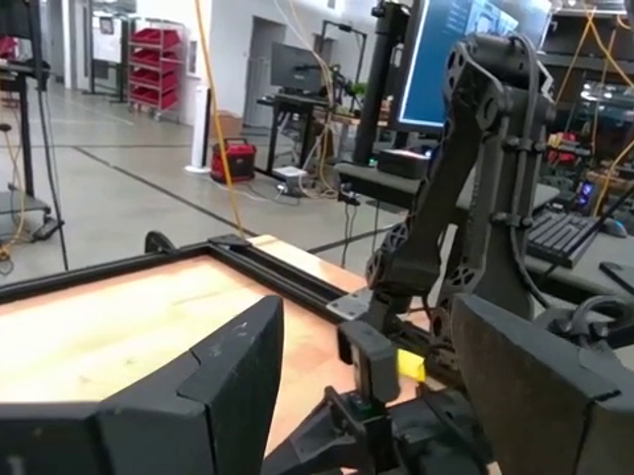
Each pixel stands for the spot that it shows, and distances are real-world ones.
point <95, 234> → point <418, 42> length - 2.7 m
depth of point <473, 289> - 0.3 m
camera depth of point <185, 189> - 4.3 m
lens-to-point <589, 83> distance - 4.1 m
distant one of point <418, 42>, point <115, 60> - point <115, 60>
